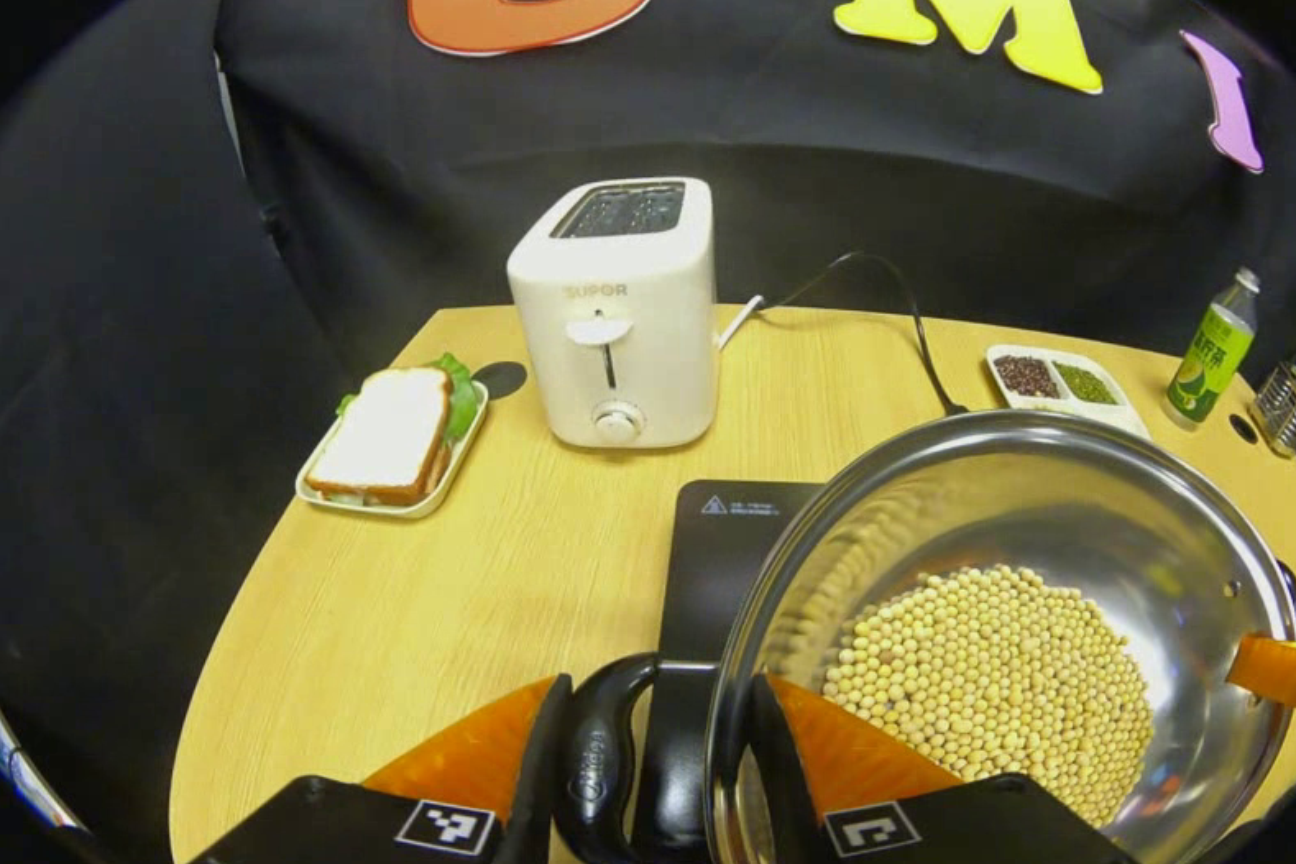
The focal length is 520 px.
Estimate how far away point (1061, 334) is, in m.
0.54
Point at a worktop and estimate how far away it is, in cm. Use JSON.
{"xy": [418, 602], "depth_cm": 27.4}
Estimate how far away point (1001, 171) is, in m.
0.40
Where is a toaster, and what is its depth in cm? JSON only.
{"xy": [615, 314], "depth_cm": 27.3}
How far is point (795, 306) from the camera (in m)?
0.54
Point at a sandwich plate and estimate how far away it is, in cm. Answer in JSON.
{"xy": [393, 441], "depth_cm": 31.5}
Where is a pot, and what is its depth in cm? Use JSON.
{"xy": [1025, 634], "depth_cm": 18.3}
